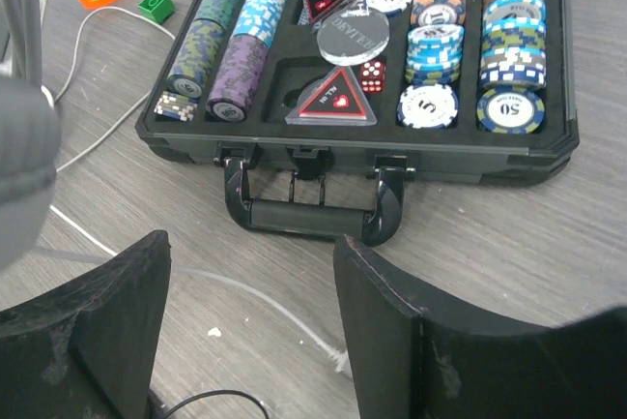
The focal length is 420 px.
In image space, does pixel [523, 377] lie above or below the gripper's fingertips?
below
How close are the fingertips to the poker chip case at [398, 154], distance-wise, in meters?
0.174 meters
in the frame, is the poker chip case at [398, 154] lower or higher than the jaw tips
higher
